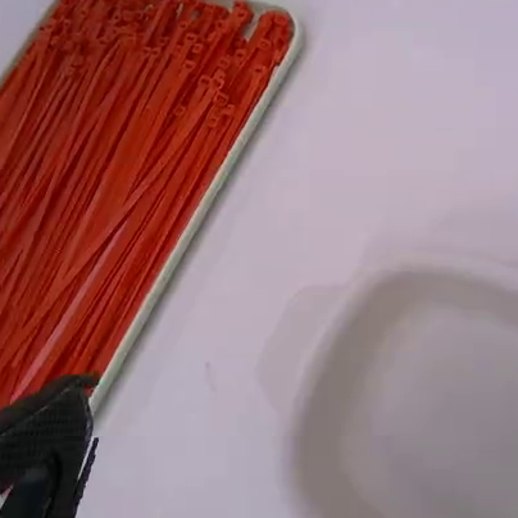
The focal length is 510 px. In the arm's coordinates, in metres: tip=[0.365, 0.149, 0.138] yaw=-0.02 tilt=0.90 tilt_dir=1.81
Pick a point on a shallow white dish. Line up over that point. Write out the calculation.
Shallow white dish: pixel (471, 390)
Where the gripper would land: (442, 419)
Error right in the picture ≈ 0.015 m
Error up in the picture ≈ 0.012 m
Picture right, in the arm's axes = (cos(yaw), sin(yaw)) = (cos(-0.02), sin(-0.02)) = (1.000, -0.020)
Picture up, in the arm's axes = (-sin(yaw), cos(yaw)) = (0.020, 1.000)
Move = error right × picture right + error up × picture up = 0.015 × (1.000, -0.020) + 0.012 × (0.020, 1.000) = (0.015, 0.012) m
New position = tip + move = (0.365, 0.149) + (0.015, 0.012) = (0.380, 0.161) m
Distance to move = √(0.015² + 0.012²) = 0.019 m
Lined up before the move (within 0.02 m)? 0.019 < 0.02, so yes
